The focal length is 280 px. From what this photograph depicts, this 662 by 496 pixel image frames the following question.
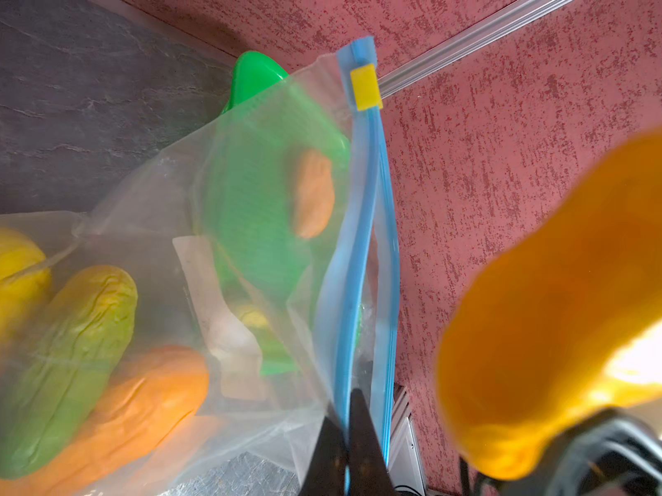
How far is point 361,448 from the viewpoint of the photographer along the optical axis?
0.069m

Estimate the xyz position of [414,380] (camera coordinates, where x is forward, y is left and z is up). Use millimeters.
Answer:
(747, -228, -336)

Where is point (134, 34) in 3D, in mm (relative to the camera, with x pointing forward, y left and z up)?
(340, 230, 236)

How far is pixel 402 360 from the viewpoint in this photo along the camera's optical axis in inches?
29.92

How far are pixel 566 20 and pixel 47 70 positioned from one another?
2.503 feet

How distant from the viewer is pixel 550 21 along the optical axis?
0.494 meters

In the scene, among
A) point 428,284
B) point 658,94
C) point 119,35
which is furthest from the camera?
point 428,284

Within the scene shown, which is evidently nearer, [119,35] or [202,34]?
[119,35]

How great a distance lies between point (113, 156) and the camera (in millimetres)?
302

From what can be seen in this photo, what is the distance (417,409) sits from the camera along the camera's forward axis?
2.473ft

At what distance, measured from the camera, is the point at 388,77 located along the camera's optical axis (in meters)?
0.644

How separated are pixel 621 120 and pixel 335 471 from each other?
2.285 feet

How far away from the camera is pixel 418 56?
0.599 m

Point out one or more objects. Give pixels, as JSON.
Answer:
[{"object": "zip-top bag", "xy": [158, 180]}]

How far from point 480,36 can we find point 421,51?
11.6 cm

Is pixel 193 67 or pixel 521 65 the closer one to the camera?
pixel 193 67

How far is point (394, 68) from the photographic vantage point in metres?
0.623

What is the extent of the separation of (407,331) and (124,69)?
722 millimetres
